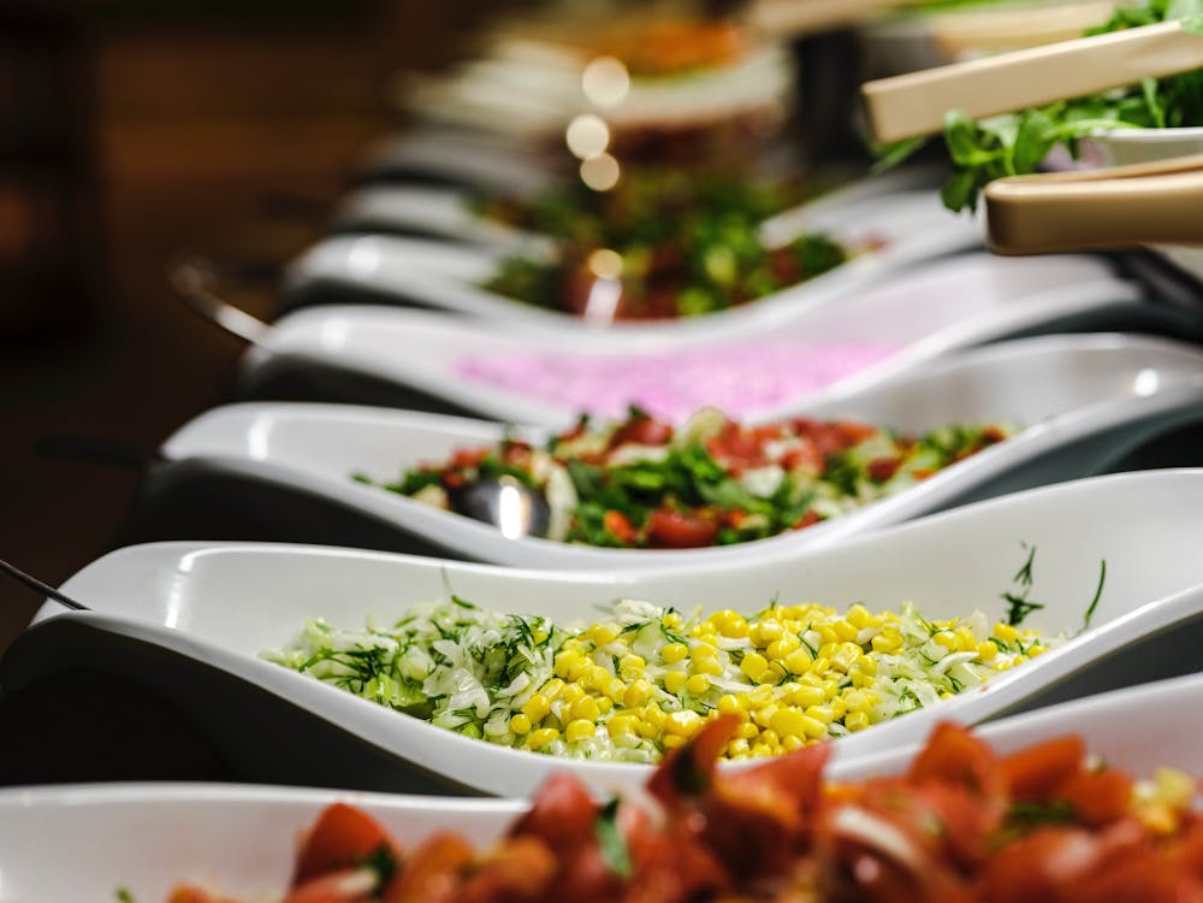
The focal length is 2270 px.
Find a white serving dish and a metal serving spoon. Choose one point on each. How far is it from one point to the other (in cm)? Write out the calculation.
White serving dish: at (825, 324), depth ~ 100.0 cm
Metal serving spoon: at (503, 506), depth ~ 74.0 cm
Offset in the image plane ~ 15.0 cm
Depth offset = 100.0 - 74.0 = 26.0 cm
Distance = sqrt(offset in the image plane**2 + depth offset**2) = sqrt(15.0**2 + 26.0**2) = 30.0 cm
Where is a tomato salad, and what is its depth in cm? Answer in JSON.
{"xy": [701, 476], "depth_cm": 75.6}
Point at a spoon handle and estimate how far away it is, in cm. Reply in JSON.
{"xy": [211, 304], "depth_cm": 87.1}
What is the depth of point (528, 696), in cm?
60.8
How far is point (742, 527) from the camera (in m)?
0.73
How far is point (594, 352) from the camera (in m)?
0.98
